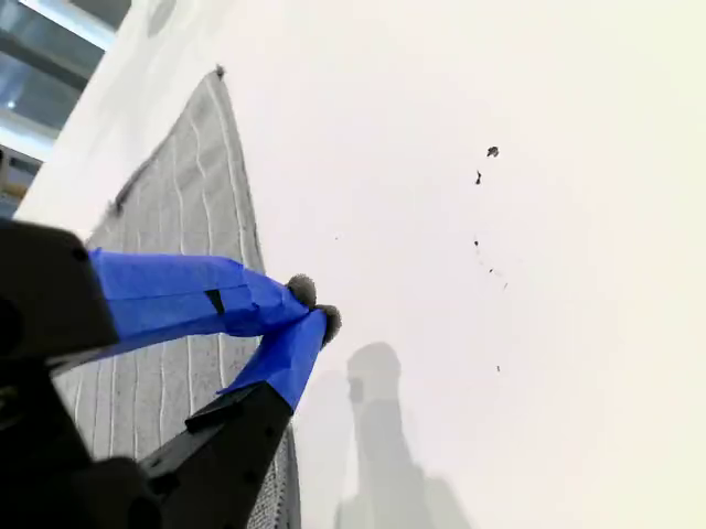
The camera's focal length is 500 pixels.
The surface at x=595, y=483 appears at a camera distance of 10.5 centimetres.
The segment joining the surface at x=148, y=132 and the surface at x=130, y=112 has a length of 6.9 centimetres.
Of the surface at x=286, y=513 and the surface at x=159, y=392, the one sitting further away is the surface at x=159, y=392.
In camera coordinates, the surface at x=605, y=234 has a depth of 11.9 centimetres.
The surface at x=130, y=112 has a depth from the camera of 42.0 centimetres.
